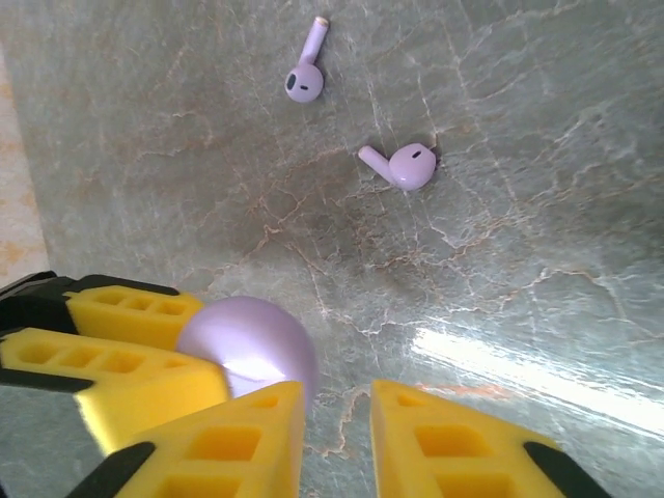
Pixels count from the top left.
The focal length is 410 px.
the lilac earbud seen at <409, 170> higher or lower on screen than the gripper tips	higher
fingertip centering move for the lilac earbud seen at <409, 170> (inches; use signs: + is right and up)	(1.0, 1.3)
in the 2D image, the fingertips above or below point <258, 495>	above
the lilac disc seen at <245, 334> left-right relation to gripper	left
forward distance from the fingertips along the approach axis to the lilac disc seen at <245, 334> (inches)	1.2
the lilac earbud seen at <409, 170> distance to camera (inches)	5.6
